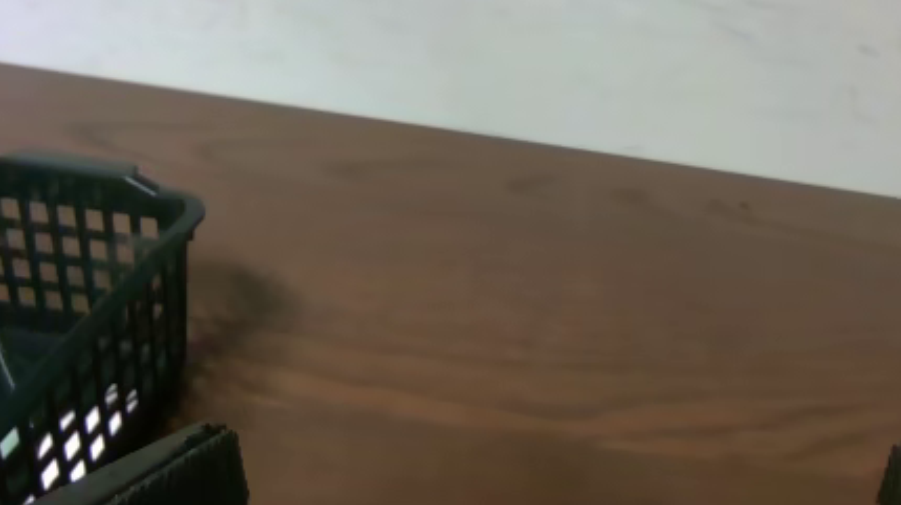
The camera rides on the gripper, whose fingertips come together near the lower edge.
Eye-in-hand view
* **claw tip to the black basket near (36, 317) distance:** 333 mm
